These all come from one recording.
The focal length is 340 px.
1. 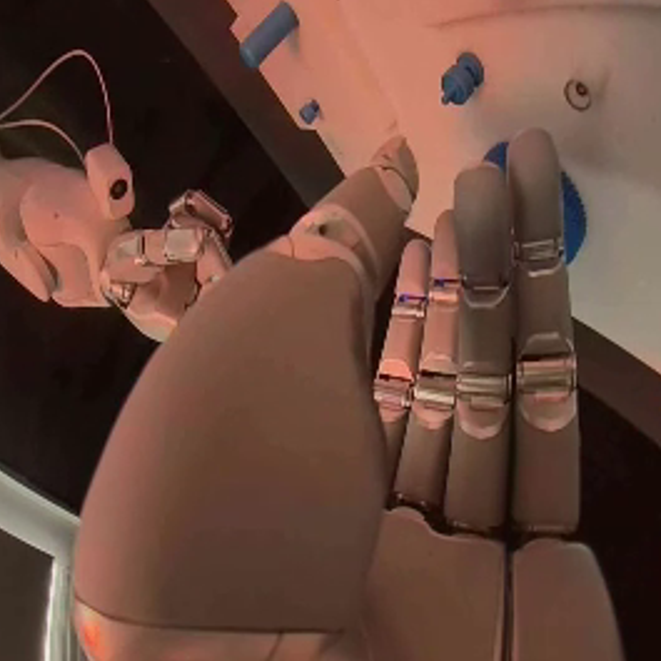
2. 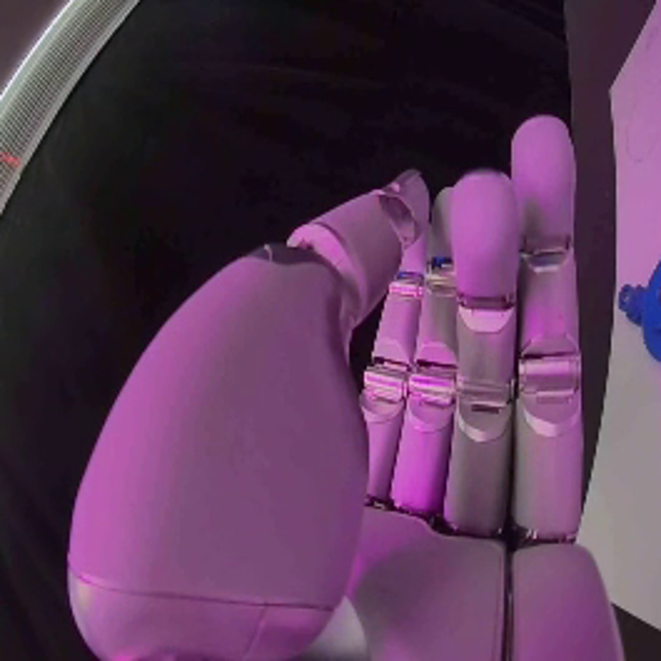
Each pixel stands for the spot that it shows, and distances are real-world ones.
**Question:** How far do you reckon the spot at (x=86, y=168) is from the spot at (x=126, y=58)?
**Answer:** 414 millimeters.

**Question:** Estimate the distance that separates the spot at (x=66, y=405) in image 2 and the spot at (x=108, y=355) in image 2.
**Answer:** 161 millimeters.

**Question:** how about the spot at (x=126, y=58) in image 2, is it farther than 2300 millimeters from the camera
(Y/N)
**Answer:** N.

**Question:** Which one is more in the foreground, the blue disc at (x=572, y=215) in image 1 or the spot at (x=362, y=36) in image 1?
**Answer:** The blue disc at (x=572, y=215) in image 1.

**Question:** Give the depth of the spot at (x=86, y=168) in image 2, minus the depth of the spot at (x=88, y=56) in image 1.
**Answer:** 190 millimeters.

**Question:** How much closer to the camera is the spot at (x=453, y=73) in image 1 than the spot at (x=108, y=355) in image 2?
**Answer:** 544 millimeters.

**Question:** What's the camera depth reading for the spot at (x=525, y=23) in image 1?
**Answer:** 85 millimeters.

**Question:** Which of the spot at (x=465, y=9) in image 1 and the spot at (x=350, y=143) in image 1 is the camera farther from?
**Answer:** The spot at (x=350, y=143) in image 1.

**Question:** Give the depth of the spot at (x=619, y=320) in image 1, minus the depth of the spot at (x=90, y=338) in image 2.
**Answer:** -531 millimeters.

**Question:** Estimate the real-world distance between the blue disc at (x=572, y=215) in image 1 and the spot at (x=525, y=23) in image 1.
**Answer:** 67 millimeters.

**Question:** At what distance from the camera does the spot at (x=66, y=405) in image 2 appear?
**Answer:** 655 millimeters.

